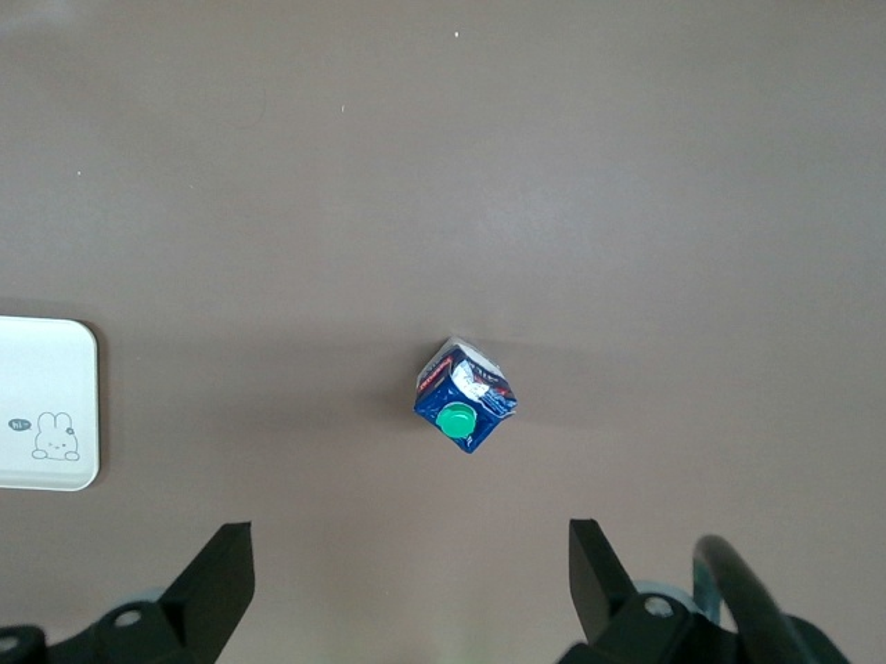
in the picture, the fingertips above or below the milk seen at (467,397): below
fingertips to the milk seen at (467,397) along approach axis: 302 mm
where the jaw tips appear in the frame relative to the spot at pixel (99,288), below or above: below
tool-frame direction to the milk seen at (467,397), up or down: down
